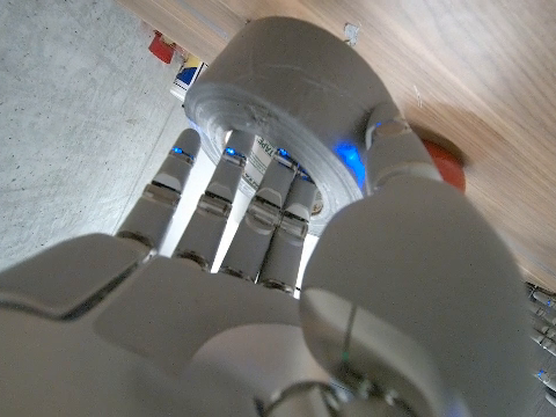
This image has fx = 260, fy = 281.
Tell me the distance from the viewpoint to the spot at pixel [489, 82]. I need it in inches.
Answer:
8.8 inches
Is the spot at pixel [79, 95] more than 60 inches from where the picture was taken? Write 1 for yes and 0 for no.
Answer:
0
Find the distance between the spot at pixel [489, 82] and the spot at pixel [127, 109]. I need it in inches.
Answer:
46.7 inches
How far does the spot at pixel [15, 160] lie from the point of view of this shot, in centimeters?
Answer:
63.4 centimeters
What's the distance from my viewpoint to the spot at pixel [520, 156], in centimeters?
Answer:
29.0 centimeters
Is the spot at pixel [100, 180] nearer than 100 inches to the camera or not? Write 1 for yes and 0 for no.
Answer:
1
